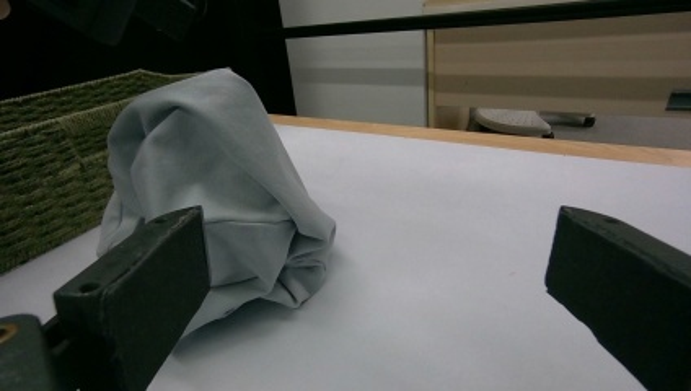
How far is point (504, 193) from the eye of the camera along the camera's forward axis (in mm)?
353

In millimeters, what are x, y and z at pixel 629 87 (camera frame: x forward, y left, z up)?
(1186, -962, 365)

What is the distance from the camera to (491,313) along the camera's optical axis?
9.09 inches

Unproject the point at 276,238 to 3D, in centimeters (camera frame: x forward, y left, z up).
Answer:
(22.8, 4.4, -2.8)

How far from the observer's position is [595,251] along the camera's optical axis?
76 mm

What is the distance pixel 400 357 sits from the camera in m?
0.212

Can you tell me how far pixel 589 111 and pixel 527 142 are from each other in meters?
1.096

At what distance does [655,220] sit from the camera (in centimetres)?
29.0

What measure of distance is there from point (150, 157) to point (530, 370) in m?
0.246

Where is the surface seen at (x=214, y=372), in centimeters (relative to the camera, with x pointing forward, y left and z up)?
(21.9, 8.1, -11.0)

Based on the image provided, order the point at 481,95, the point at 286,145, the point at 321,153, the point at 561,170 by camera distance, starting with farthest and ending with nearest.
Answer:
1. the point at 481,95
2. the point at 286,145
3. the point at 321,153
4. the point at 561,170

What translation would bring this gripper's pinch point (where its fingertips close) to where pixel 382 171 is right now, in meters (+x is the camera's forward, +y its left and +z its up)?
(0.314, -0.036, 0.035)

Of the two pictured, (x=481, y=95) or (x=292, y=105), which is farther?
(x=292, y=105)

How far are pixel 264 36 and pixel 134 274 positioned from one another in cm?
161.3

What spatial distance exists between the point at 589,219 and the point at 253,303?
23.7 cm

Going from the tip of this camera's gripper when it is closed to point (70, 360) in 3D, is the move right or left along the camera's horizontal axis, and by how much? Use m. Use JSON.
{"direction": "left", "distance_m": 0.053}

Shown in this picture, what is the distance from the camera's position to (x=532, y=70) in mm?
1342

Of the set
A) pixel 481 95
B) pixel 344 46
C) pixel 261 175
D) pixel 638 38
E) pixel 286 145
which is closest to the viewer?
pixel 261 175

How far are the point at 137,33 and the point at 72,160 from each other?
113.6 cm

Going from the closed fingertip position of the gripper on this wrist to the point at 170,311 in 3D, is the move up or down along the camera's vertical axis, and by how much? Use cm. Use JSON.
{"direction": "down", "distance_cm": 1.8}

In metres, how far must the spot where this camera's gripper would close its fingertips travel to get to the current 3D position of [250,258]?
0.135

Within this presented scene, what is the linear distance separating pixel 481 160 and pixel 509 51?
3.796 feet

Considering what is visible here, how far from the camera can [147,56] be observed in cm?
129.8

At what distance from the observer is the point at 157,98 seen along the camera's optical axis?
0.201 metres

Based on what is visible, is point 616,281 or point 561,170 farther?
point 561,170

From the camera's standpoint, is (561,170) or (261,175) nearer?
(261,175)

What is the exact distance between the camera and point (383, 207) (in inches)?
14.06
